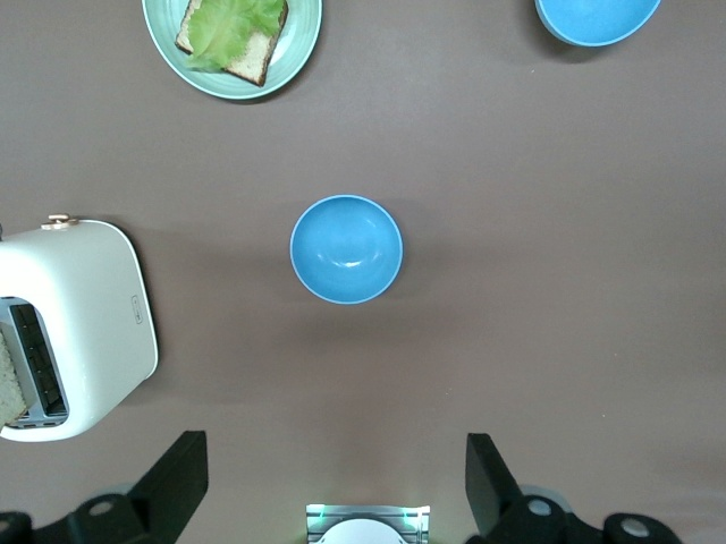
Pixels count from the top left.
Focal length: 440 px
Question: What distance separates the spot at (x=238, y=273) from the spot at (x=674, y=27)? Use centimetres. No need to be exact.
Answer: Roughly 59 centimetres.

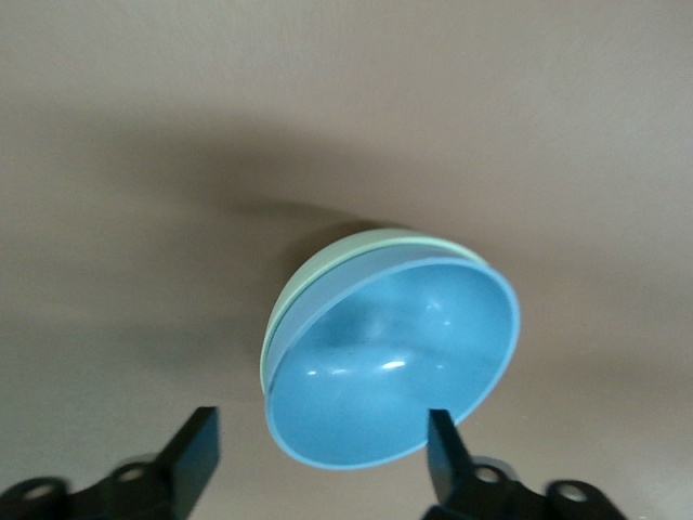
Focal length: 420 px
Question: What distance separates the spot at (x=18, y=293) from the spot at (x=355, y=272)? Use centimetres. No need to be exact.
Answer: Roughly 16 centimetres.

